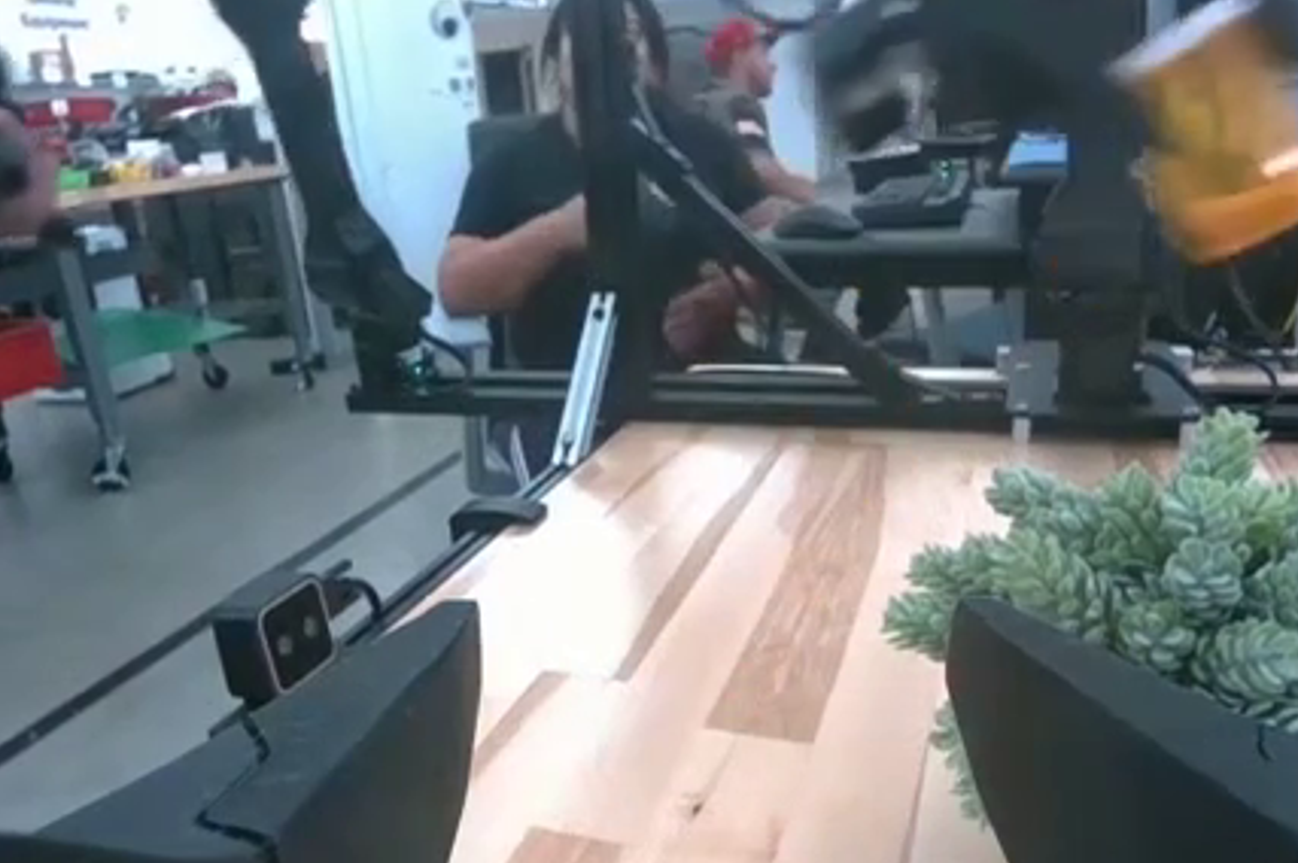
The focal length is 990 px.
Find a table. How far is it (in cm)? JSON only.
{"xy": [697, 645], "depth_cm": 48.2}
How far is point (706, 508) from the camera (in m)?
0.640
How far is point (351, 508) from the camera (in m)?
3.033
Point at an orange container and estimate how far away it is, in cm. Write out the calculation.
Location: (1223, 126)
Edge pixels: (1165, 34), (1274, 237)
Size in pixels = sqrt((1274 - 1165)**2 + (237 - 34)**2) = 230 px
Real size ~ 6.7 cm
Distance from the camera = focal length * real size / size in pixels = 990 * 6.7 / 230 = 28.8 cm
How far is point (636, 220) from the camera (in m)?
0.781
